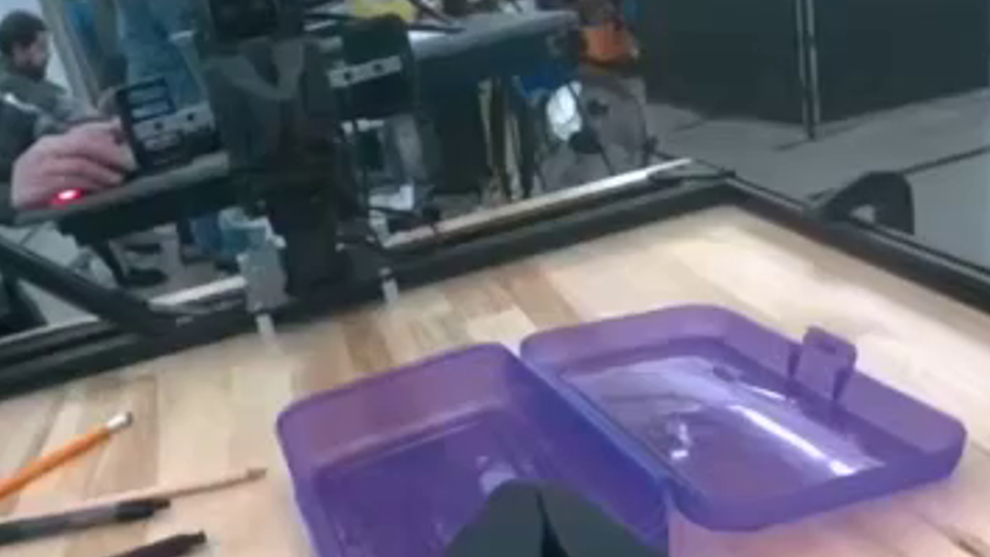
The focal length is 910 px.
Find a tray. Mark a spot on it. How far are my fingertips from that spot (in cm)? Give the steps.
Where the fingertips would meet: pixel (534, 515), depth ≈ 10.9 cm
Tray: pixel (409, 440), depth ≈ 52.2 cm
Ahead = object depth - fingertip depth = 52.2 - 10.9 = 41.3 cm
Right of the fingertips ≈ -3.2 cm
Down from the fingertips ≈ 2.7 cm
Total distance = sqrt(ahead^2 + right^2 + down^2) = sqrt(41.3^2 + (-3.2)^2 + 2.7^2) = 41.5 cm
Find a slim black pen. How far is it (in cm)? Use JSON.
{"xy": [169, 550], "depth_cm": 46.8}
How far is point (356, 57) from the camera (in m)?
0.576
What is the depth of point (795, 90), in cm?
395.7
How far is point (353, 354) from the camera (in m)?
0.670
